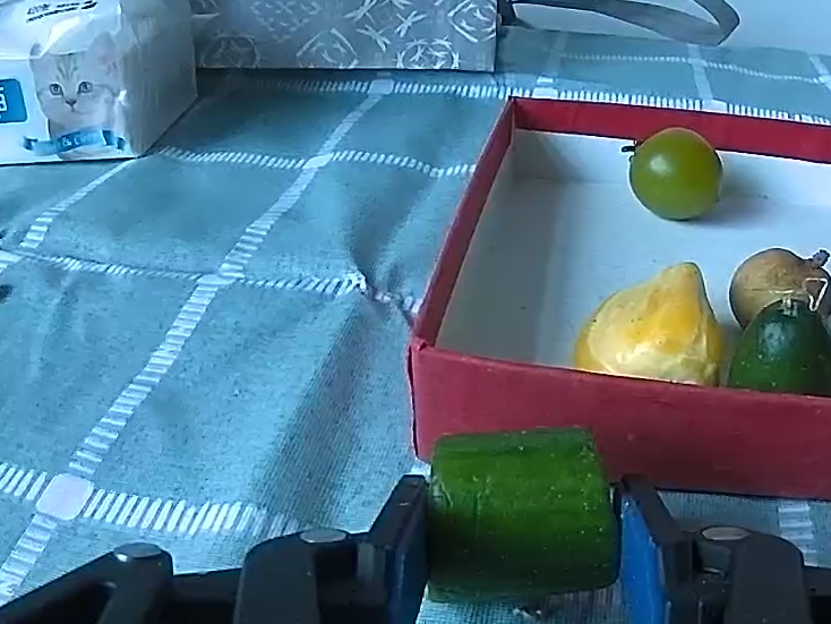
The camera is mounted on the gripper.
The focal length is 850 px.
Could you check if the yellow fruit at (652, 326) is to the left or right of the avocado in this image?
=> Left
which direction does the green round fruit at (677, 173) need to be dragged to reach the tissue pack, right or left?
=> Left
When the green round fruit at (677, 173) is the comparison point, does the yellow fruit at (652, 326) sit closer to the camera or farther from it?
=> Closer
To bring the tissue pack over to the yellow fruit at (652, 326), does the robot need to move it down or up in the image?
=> Down
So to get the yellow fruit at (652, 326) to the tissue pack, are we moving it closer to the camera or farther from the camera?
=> Farther
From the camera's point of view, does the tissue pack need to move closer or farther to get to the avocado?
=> Closer
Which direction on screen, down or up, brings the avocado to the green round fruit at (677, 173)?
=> Up
